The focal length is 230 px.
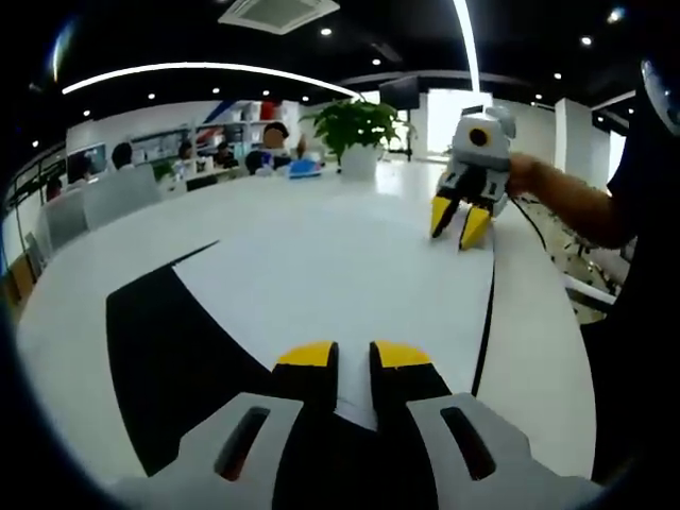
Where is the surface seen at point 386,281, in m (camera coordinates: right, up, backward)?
(0.030, -0.027, -0.187)

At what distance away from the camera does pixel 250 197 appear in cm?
54.6

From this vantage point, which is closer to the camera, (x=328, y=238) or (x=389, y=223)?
(x=328, y=238)

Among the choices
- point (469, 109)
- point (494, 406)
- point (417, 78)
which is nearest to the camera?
point (494, 406)

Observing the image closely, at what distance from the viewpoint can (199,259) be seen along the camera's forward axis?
0.729 ft

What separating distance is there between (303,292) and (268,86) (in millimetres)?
6406

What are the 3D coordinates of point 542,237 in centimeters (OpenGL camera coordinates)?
(32.7, 2.0, -27.9)

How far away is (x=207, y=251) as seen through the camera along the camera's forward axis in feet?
0.799

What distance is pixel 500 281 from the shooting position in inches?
7.16

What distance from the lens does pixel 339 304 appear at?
0.528 feet

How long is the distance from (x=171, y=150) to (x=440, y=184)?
532.7 centimetres

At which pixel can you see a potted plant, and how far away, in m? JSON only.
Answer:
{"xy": [359, 133], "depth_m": 0.704}

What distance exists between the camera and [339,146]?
723 mm

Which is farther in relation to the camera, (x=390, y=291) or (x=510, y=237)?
(x=510, y=237)

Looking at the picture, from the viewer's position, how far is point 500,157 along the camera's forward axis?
21.2 centimetres

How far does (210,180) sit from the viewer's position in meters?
2.716

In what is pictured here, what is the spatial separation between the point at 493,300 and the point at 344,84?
626.7 cm

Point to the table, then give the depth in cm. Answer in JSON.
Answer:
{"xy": [531, 351], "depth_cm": 10.2}

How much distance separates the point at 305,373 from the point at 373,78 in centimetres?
587.3

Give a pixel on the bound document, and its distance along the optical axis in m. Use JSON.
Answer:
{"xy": [319, 266], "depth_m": 0.211}
